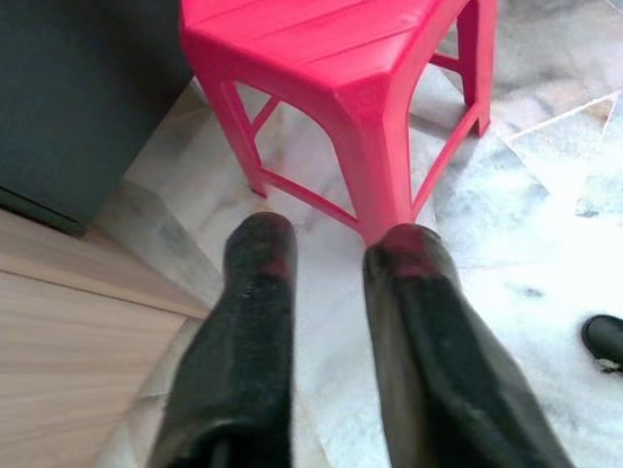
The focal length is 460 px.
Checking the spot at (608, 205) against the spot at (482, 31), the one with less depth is the spot at (482, 31).
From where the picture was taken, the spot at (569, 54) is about 809 mm away.
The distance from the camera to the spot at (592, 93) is 779 mm.
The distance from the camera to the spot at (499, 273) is 729 mm.
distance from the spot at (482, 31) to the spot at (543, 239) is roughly 343 mm
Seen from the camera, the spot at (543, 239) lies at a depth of 727 mm.
